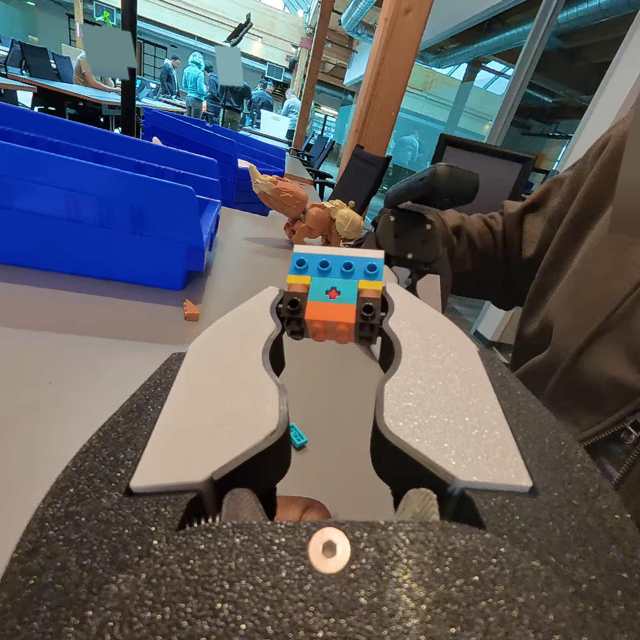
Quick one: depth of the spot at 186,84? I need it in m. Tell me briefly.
Somewhere near 4.82 m.
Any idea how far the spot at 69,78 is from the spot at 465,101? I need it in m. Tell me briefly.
Approximately 4.91 m.
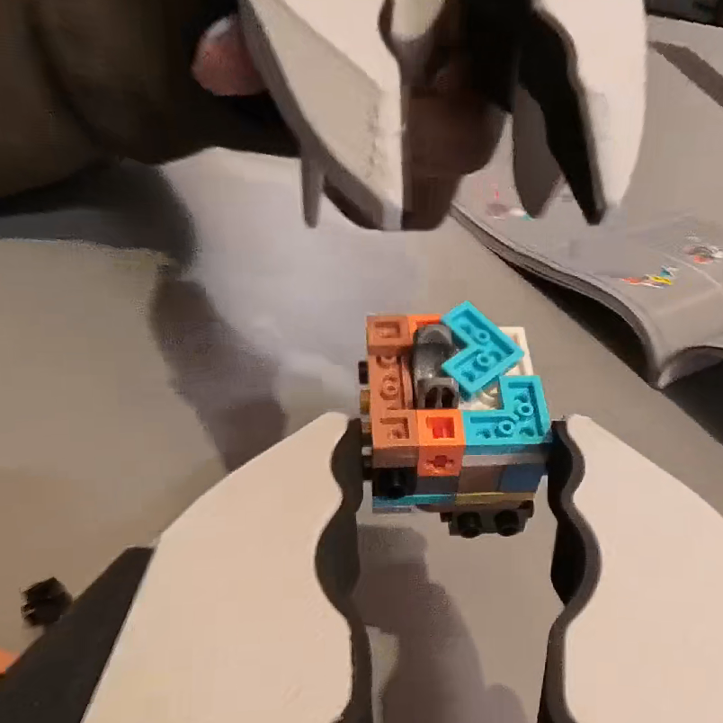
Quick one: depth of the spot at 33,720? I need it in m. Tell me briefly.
Somewhere near 0.07 m.
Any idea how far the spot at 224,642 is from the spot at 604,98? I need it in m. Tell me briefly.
Approximately 0.11 m.
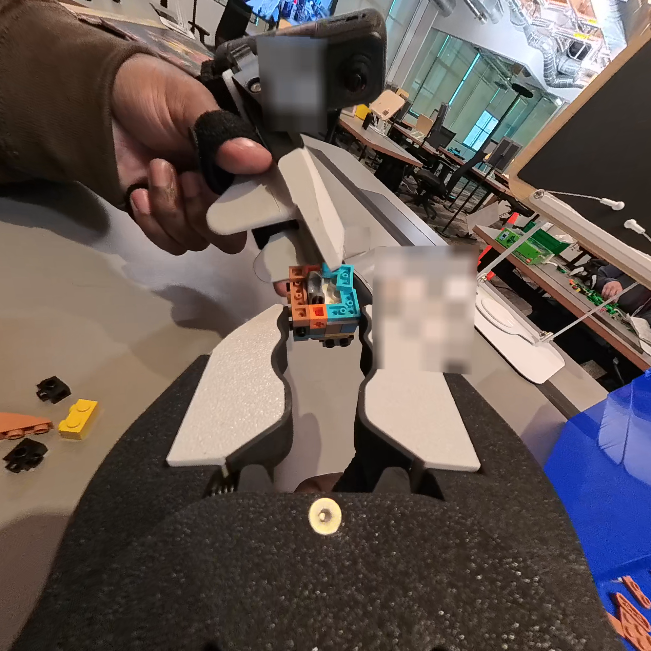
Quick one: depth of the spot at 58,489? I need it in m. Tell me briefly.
Somewhere near 0.12 m.
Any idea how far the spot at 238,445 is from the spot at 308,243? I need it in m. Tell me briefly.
Approximately 0.15 m.
